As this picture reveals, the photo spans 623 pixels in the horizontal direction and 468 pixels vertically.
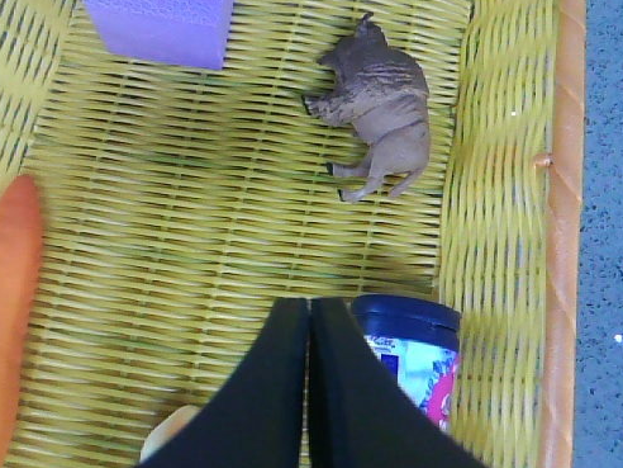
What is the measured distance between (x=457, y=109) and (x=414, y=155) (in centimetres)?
4.7

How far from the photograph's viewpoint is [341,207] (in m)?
0.32

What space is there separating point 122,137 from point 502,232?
19.2 centimetres

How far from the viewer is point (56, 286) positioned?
11.87 inches

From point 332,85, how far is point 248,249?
0.320 feet

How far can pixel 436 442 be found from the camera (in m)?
0.07

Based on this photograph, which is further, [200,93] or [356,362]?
[200,93]

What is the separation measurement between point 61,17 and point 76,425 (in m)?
0.20

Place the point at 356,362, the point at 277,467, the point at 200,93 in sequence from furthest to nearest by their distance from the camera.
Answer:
the point at 200,93 > the point at 356,362 > the point at 277,467

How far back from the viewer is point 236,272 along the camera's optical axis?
308 millimetres

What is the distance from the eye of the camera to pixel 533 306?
0.26m

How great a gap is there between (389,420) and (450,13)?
1.010 feet

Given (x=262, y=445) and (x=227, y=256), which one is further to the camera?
(x=227, y=256)

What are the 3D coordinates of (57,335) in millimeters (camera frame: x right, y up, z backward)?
(-119, -47, -297)

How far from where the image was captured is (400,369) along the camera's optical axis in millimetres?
254

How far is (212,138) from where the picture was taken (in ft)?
1.05

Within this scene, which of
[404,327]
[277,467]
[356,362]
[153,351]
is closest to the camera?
[277,467]

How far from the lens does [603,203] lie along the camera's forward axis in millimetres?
329

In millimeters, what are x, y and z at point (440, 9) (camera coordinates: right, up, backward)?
(71, 123, -337)

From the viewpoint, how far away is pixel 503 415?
0.26 m

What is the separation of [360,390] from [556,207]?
0.21 m

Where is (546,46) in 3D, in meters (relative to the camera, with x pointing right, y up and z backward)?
(0.109, 0.087, -0.286)

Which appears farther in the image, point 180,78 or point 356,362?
point 180,78
